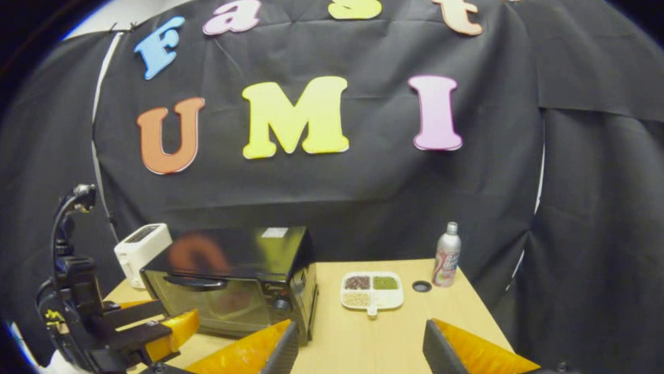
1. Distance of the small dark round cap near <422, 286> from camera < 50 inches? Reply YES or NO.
YES
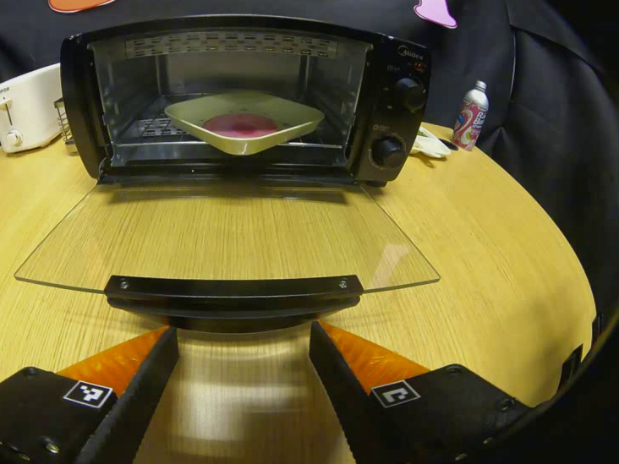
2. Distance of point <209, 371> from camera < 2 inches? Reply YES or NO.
NO
